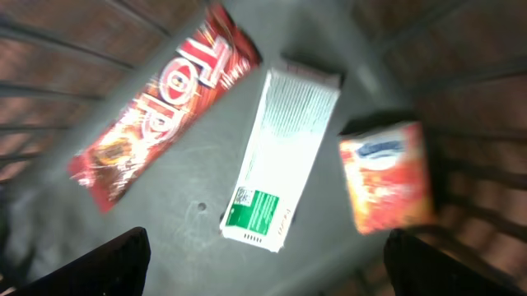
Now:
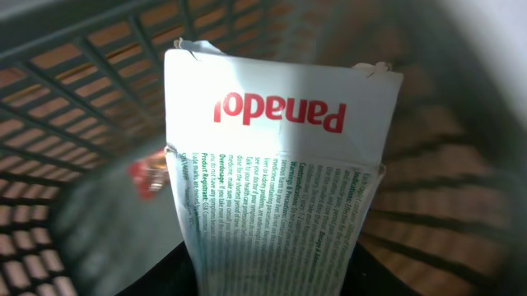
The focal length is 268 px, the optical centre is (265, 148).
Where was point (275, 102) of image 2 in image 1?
moved
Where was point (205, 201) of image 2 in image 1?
moved
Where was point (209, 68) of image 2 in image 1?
moved
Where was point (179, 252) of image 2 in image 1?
on the gripper
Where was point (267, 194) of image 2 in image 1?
moved
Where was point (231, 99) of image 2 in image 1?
moved
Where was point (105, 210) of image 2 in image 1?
[63, 226]
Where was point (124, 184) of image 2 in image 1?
[75, 188]
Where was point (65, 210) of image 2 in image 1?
[12, 232]
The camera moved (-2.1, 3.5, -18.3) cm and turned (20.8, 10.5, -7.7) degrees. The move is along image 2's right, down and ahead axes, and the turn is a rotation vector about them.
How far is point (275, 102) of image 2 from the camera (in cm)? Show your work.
In image 1: it moved, so can't triangulate
Depth by eye ≈ 6.2 cm
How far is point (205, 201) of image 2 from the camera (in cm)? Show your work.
In image 1: it moved, so can't triangulate
Depth by eye ≈ 6.6 cm
